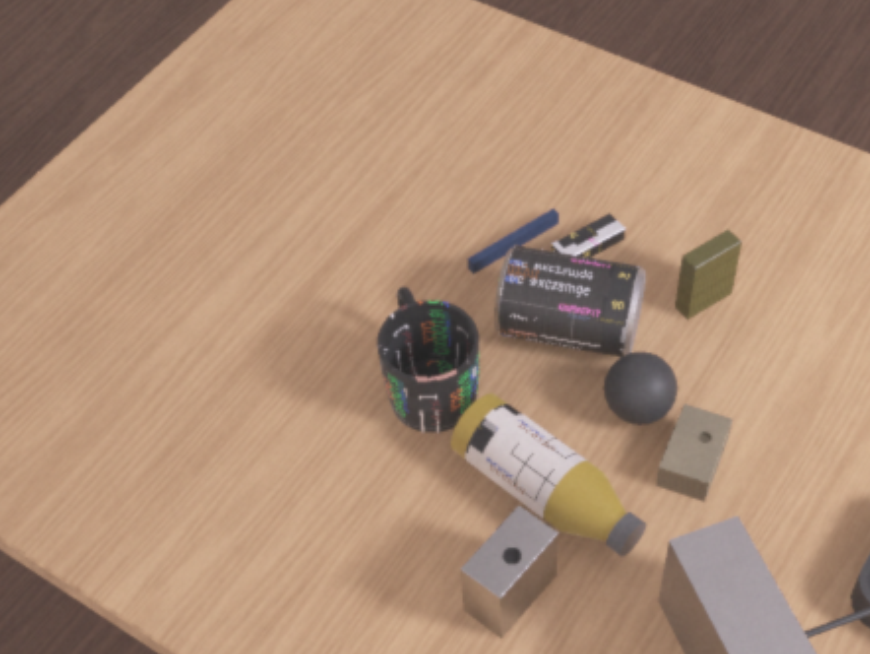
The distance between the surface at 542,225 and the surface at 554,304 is 14.0 cm.
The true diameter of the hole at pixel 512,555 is 1.3 cm.
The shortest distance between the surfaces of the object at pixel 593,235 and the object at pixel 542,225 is 2.4 cm.
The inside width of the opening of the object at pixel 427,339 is 7.1 cm.
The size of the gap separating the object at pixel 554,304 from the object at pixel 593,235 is 2.7 cm.
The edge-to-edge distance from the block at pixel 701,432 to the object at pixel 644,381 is 0.7 cm.
